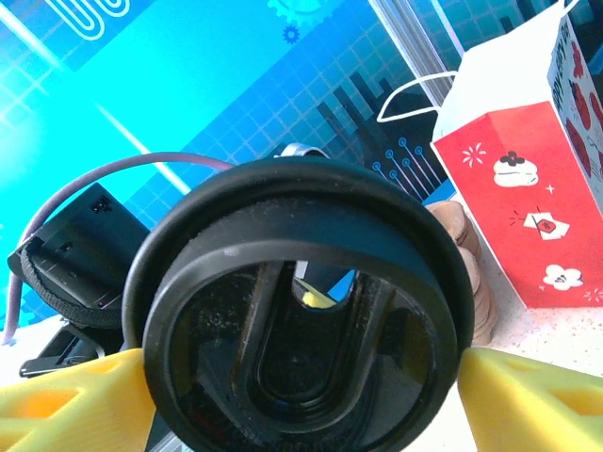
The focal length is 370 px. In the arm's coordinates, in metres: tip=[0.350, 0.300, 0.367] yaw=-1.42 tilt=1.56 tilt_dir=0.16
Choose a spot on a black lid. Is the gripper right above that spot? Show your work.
Black lid: pixel (283, 235)
Where the gripper would land: (308, 366)
Gap right in the picture: about 0.021 m (as if seen from straight overhead; perspective puts the point's pixel left of the landing spot)
Gap up in the picture: about -0.004 m
Picture right, in the arm's axes = (cos(yaw), sin(yaw)) = (cos(-1.42), sin(-1.42)) = (0.150, -0.989)
Picture up, in the arm's axes = (-sin(yaw), cos(yaw)) = (0.989, 0.150)
Move = gap right * picture right + gap up * picture up = 0.021 * (0.150, -0.989) + (-0.004) * (0.989, 0.150) = (-0.001, -0.021) m
New position = tip + move = (0.350, 0.300) + (-0.001, -0.021) = (0.349, 0.279) m
Distance to move = sqrt((-0.001)^2 + (-0.021)^2) = 0.021 m
Lined up (within 0.02 m)? 0.021 >= 0.02, so no
